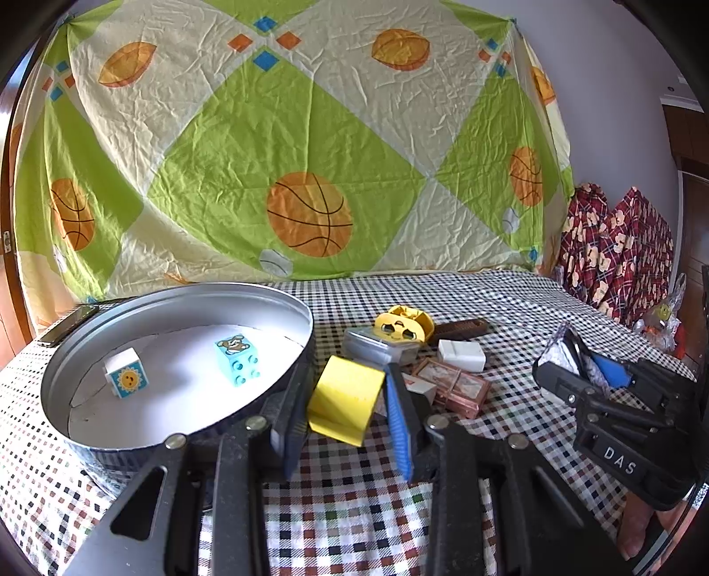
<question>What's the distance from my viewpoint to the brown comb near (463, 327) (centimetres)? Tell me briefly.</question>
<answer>The brown comb near (463, 327) lies at roughly 33.1 centimetres from the camera.</answer>
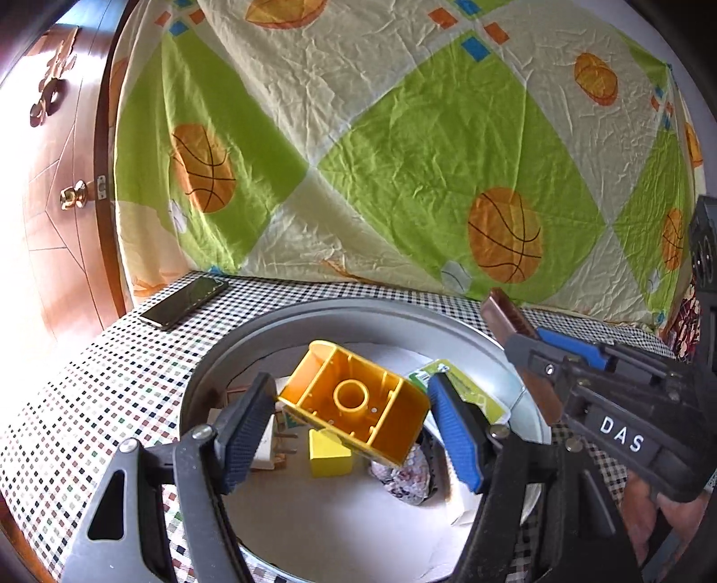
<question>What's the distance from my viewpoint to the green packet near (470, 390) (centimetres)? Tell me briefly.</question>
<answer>The green packet near (470, 390) lies at roughly 18.3 centimetres from the camera.</answer>
